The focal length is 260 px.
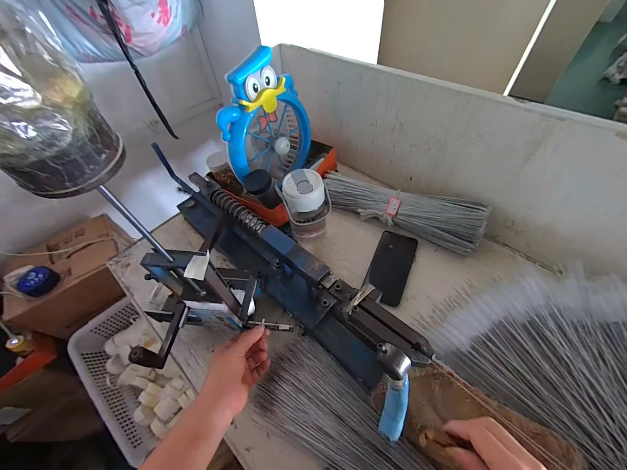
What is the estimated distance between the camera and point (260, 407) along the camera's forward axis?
413 mm

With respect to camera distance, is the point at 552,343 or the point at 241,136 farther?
the point at 241,136

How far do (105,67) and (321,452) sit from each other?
35.88 inches

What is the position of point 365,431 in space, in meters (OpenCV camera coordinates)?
(0.074, 0.282, 0.379)

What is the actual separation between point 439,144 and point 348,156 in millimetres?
247

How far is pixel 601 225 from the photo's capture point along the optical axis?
1.408ft

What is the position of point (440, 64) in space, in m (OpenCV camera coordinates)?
(0.488, -0.657, 1.018)

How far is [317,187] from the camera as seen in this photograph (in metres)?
0.497

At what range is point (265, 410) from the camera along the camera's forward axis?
1.350 ft

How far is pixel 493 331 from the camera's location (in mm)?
401

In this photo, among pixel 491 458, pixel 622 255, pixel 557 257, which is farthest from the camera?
pixel 557 257

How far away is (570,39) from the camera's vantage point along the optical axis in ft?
4.954

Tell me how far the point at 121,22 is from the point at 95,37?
10.3cm

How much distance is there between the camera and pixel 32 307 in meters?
0.617

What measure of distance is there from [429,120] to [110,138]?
0.516 meters

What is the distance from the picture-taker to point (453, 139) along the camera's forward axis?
0.502 metres

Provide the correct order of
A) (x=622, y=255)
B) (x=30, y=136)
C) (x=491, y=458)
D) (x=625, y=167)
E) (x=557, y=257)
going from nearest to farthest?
1. (x=30, y=136)
2. (x=491, y=458)
3. (x=625, y=167)
4. (x=622, y=255)
5. (x=557, y=257)

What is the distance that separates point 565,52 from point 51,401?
2.794 meters

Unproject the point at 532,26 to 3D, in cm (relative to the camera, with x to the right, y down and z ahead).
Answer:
(66.1, -62.8, 79.8)

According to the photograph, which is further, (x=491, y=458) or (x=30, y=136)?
(x=491, y=458)

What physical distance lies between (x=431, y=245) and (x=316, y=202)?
0.879ft

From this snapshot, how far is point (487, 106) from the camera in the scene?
436 mm

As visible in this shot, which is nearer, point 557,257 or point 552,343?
point 552,343
